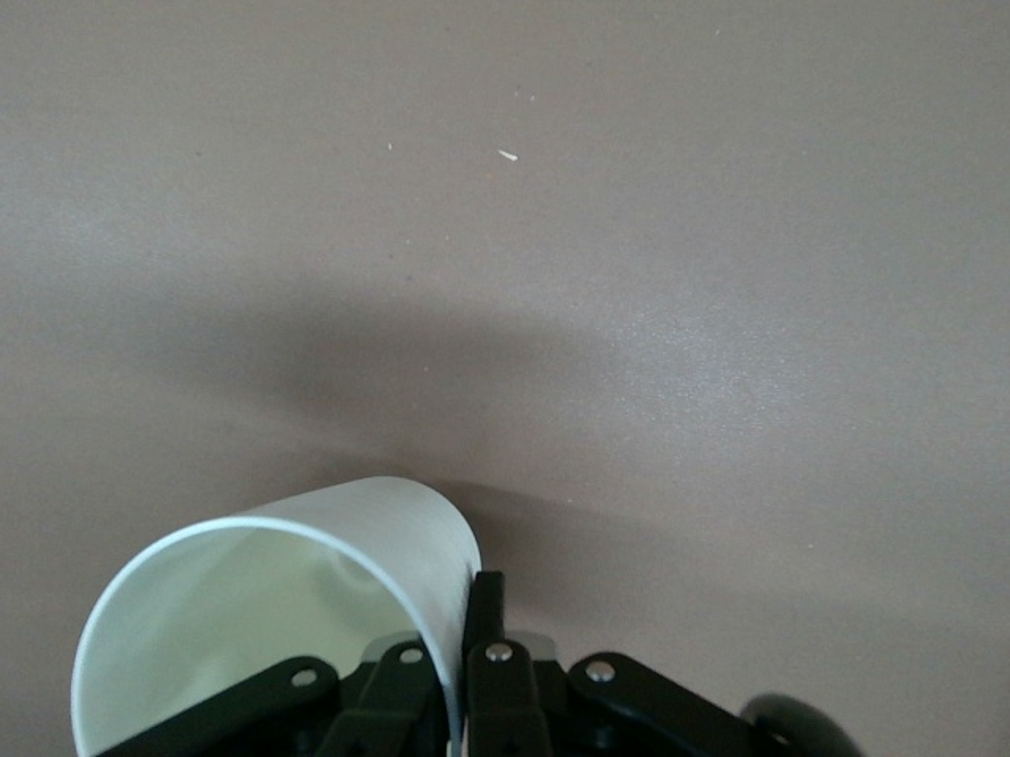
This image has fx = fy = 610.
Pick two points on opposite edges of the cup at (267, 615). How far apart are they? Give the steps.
Actual span ≈ 7.6 cm
Edge pixels: (89, 617), (465, 614)
Apparent span = √((465 - 89)² + (617 - 614)²) = 376 px
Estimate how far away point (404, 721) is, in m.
0.091
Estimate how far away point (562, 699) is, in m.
0.110
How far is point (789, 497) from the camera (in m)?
0.201
